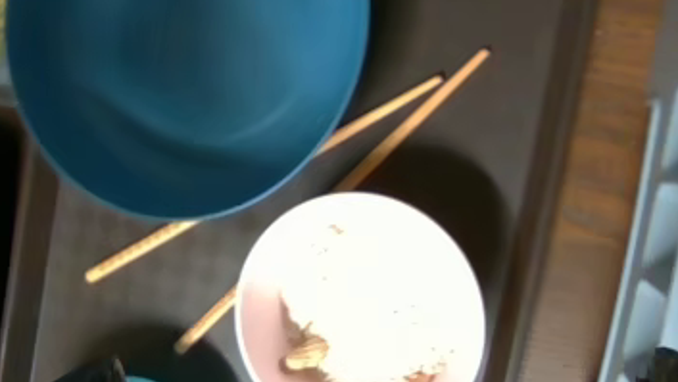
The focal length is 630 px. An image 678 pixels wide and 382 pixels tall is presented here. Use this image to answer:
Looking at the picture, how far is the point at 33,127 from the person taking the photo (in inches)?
13.26

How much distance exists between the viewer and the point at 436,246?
0.954 ft

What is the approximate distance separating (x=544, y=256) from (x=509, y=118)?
0.072 metres

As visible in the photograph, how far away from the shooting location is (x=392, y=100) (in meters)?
0.325

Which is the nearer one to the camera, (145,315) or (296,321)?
(296,321)

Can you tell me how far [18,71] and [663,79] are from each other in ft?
1.057

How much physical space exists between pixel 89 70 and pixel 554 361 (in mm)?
303

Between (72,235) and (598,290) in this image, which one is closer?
(598,290)

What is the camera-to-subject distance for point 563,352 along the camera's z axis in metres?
0.309

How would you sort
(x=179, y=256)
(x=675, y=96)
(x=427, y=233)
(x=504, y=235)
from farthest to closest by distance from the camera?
(x=179, y=256)
(x=504, y=235)
(x=427, y=233)
(x=675, y=96)

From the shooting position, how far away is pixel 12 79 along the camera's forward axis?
338 millimetres

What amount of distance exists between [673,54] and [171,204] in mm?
246

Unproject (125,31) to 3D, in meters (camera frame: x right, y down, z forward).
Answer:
(-0.124, -0.093, 0.369)

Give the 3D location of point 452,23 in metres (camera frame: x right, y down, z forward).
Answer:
(0.059, -0.086, 0.318)

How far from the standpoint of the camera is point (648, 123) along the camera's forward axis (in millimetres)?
293

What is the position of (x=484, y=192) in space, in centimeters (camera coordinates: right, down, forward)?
(7.5, 0.1, 31.6)

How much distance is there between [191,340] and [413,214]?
0.164 m

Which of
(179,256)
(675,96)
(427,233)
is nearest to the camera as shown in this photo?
(675,96)

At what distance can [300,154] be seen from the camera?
0.307 m

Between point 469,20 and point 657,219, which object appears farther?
point 469,20

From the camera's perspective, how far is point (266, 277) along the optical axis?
320 mm

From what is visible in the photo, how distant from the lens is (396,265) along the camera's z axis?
0.319m

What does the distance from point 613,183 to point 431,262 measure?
9.7cm
